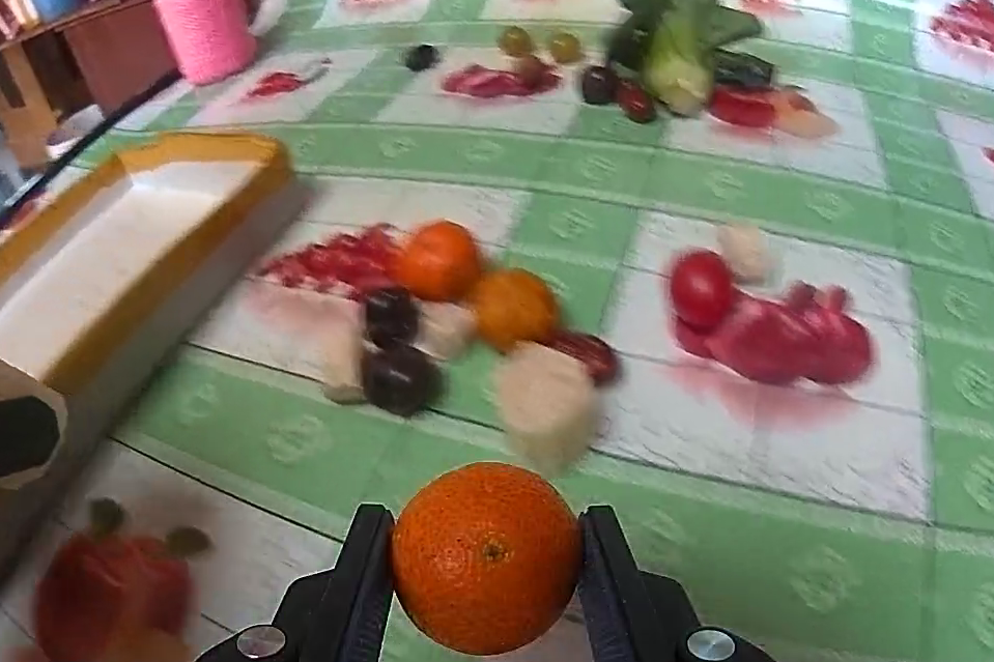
> From this photo, how wide is the orange located at column 485, row 547?
a) 5.9 centimeters b) 3.2 centimeters c) 10.7 centimeters
b
